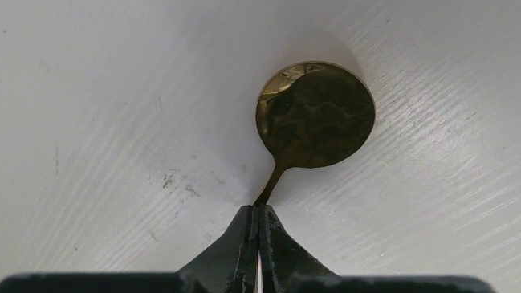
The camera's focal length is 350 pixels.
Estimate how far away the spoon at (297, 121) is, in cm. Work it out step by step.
True size: about 3.8 cm
Edge pixels: (272, 77), (322, 166)
Size in pixels = sqrt((322 - 272)^2 + (166 - 77)^2) = 102 px
Distance = focal length * true size / size in pixels = 350 * 3.8 / 102 = 13.0 cm
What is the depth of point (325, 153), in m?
0.129
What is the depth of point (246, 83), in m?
0.129
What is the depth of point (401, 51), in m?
0.114
